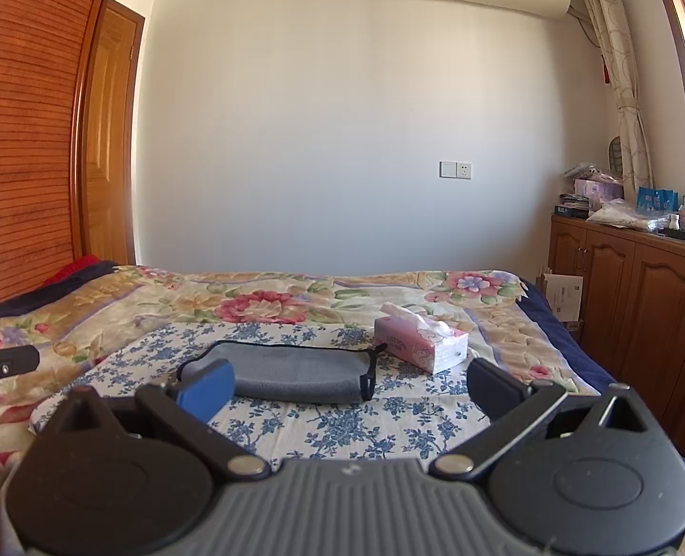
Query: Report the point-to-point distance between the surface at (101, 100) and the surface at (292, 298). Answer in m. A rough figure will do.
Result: 1.7 meters
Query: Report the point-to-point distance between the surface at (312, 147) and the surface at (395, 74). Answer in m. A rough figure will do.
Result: 0.6 meters
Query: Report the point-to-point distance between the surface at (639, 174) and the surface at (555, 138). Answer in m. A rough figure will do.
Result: 0.6 meters
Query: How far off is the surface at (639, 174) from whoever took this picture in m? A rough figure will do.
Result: 1.2 meters
